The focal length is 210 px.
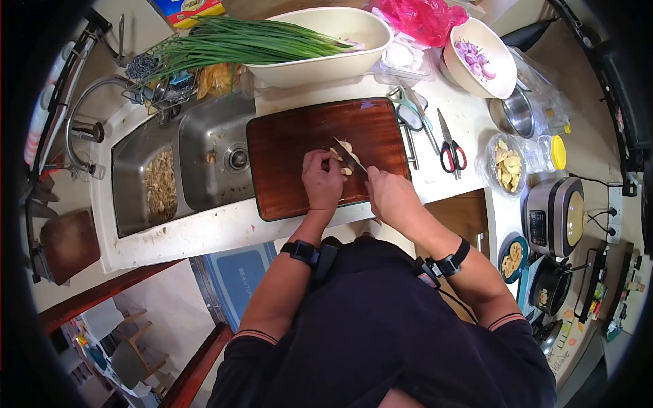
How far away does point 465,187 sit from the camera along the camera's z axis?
20.78 inches

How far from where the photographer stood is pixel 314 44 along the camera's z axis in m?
0.307

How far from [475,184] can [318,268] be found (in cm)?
50.9

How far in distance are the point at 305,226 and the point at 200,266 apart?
134.1 centimetres

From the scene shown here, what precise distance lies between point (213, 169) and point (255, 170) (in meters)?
0.302

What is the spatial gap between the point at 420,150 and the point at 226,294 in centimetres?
148.7

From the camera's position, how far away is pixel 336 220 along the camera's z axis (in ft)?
1.661

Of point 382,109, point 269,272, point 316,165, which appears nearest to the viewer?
point 269,272

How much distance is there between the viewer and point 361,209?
498 millimetres

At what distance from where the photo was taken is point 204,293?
4.108 ft

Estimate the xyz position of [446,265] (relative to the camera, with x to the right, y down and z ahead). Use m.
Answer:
(0.180, 0.099, 0.309)

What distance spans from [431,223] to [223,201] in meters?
0.627

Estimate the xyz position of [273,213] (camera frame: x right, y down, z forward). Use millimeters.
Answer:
(-148, 15, 464)

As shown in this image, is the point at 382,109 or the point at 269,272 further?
the point at 382,109

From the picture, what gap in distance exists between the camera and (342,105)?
0.472m

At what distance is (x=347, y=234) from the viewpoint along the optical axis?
1.253 metres

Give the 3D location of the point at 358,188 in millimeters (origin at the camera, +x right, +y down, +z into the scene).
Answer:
(45, -44, 482)

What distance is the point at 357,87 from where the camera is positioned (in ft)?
1.589

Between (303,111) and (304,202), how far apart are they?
0.221 m

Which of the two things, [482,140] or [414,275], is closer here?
[414,275]

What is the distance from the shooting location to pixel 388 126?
0.480 m

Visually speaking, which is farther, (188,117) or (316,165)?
(188,117)

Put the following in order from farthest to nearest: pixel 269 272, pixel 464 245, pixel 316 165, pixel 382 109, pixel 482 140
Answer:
pixel 482 140, pixel 382 109, pixel 316 165, pixel 269 272, pixel 464 245
